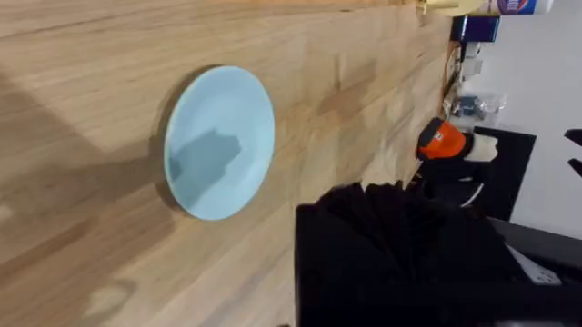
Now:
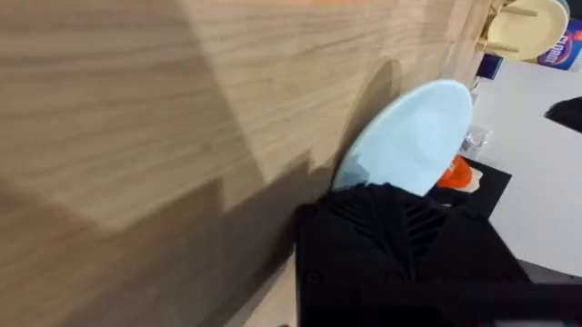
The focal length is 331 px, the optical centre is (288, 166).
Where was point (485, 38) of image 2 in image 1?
[423, 1]
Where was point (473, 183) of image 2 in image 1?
[485, 151]
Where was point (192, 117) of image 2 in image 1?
out of view
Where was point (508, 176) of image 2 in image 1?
[533, 138]
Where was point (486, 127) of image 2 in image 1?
[498, 92]
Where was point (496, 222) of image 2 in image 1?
[530, 188]
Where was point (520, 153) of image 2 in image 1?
[541, 111]
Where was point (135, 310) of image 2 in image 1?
out of view
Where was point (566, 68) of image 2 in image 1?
[532, 12]
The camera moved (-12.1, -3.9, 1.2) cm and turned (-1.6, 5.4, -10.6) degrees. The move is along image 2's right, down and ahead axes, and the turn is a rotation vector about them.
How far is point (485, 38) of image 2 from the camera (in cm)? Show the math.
Same point in image 1: (423, 1)
Lens distortion: small
With the camera's turn undone = (423, 1) rotated by (1.6, -5.4, 10.6) degrees = (417, 20)
Parallax in x = 417 - 485 = -68 px
Pixels from centre = 417 - 288 = 129 px
Depth = (focal length · move right - pixels from centre · move ahead) / parallax = (331 · (-12.1) - 129 · 1.2) / (-68) = (-4005.1 - 154.8) / (-68) = -4159.9 / (-68) = 61.2 cm
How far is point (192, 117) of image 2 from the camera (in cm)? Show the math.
Same point in image 1: out of view, so can't triangulate
Depth ≈ 7.8 cm
